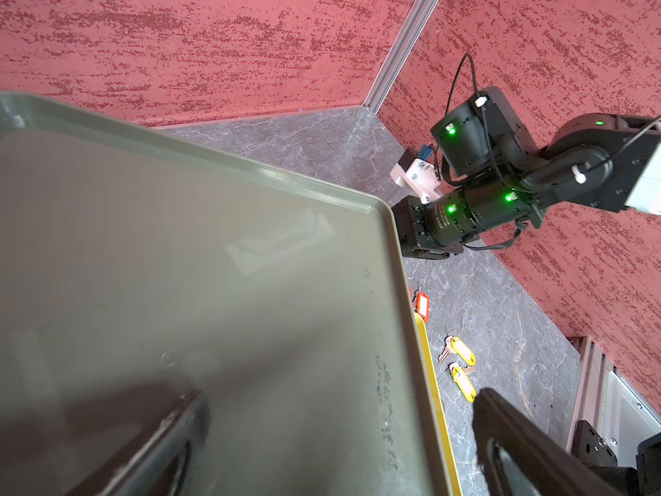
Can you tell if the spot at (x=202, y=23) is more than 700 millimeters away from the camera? No.
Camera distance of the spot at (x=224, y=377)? 108 millimeters.
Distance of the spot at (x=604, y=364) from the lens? 568 millimeters.
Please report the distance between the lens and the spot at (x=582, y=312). 588 millimeters.
